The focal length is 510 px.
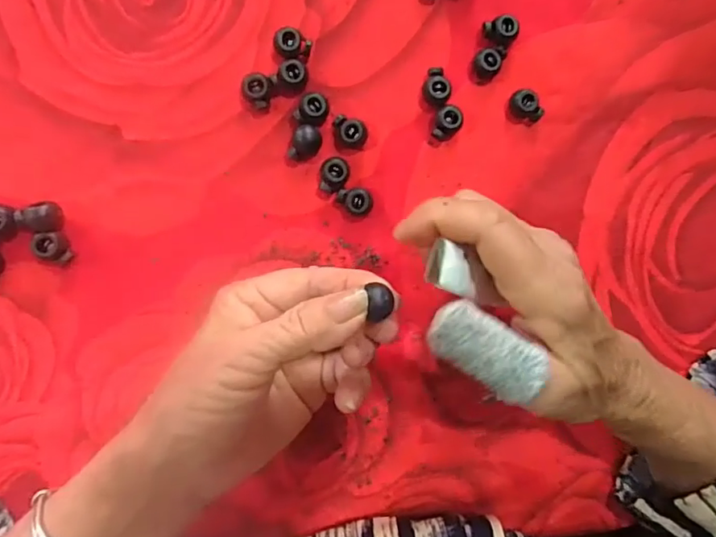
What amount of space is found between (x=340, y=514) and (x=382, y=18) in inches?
10.44

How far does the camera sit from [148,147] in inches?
10.31

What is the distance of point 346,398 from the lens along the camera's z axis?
8.85 inches

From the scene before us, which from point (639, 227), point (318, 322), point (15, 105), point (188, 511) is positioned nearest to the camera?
point (318, 322)

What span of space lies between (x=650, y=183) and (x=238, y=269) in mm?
237

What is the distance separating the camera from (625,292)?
289 mm

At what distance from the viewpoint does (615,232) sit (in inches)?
11.26

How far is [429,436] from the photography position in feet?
0.912

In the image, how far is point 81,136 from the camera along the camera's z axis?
25.9 centimetres

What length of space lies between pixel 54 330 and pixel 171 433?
4.13 inches

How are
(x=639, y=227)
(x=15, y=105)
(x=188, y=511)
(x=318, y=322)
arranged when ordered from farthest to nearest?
1. (x=639, y=227)
2. (x=15, y=105)
3. (x=188, y=511)
4. (x=318, y=322)

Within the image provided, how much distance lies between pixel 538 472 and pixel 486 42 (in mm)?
235

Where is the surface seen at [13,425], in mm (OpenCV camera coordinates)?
(-167, 75, 266)

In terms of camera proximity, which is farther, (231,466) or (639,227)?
(639,227)

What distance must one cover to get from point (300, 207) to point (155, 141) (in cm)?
8.0

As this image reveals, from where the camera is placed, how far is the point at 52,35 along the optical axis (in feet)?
0.829

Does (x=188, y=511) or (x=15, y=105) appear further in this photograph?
(x=15, y=105)

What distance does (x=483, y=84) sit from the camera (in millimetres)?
272

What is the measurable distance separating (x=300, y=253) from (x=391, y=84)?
0.103 meters

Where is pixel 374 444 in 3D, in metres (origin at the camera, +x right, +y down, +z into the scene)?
(0.010, 0.093, 0.282)

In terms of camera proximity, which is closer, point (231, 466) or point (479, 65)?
point (231, 466)

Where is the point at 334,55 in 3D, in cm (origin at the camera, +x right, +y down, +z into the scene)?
(-1.2, -11.4, 26.8)

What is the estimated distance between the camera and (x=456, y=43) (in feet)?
0.881
